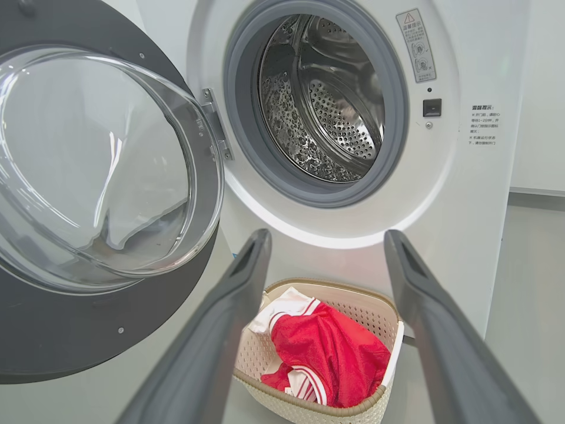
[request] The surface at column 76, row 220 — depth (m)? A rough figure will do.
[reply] approx. 0.32 m
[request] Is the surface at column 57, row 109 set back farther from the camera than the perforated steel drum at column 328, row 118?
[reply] no
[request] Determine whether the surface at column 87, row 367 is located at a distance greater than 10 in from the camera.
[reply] yes
